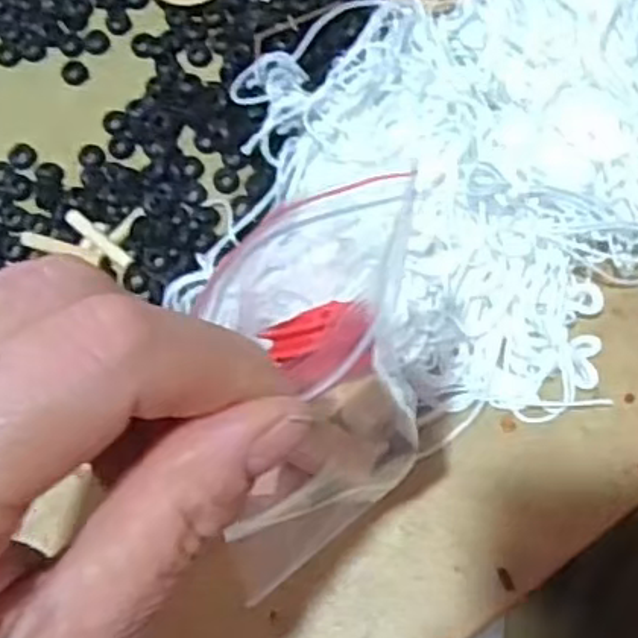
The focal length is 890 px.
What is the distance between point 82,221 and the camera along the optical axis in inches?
13.06

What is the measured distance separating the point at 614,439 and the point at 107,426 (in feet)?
0.69

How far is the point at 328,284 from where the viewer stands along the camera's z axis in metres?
0.30

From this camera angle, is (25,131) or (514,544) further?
(25,131)

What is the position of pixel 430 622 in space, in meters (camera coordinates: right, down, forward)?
(0.036, 0.097, 0.284)

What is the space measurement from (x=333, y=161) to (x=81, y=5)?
14.0 centimetres

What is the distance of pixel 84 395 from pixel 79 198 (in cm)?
21.6

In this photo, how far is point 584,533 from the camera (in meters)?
0.29

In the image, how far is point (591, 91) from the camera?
12.17 inches

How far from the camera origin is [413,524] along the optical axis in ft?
0.97

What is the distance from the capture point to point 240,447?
15.6 cm

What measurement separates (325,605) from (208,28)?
227 millimetres

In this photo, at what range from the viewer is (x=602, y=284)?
317 mm

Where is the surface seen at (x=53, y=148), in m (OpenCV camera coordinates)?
(-0.101, -0.066, 0.350)

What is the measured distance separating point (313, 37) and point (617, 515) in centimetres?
20.6

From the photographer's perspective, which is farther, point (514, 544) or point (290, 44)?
point (290, 44)

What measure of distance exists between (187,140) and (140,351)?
0.727 feet

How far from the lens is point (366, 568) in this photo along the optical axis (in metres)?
0.29

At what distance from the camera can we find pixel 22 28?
1.206 ft

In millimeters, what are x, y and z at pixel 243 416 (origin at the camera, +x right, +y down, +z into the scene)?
(-13, 17, 158)
